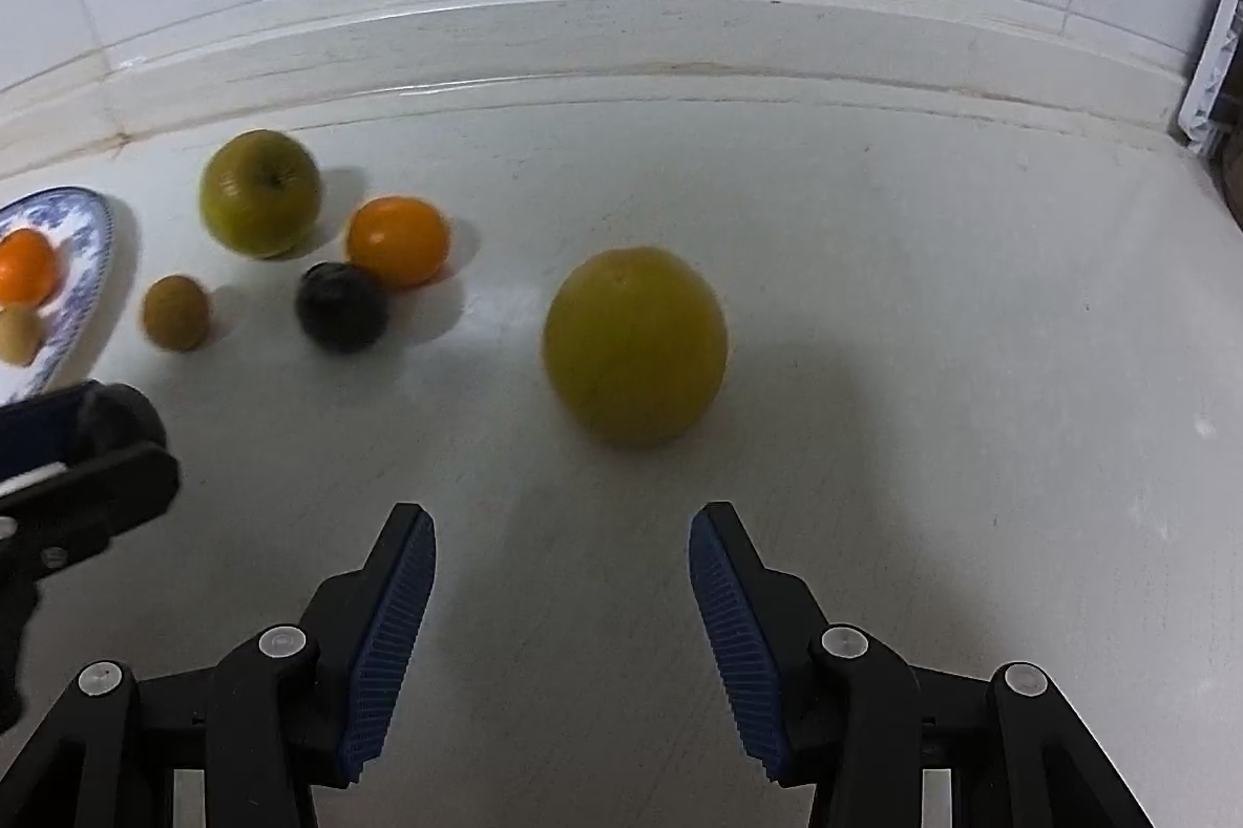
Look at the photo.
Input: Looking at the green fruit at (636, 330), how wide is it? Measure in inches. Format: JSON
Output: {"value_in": 1.8}
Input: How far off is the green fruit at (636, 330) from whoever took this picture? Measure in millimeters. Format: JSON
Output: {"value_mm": 148}
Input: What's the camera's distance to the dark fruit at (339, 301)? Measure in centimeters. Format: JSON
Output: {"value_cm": 18.9}
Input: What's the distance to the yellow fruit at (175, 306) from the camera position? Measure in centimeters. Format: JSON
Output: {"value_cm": 19.4}
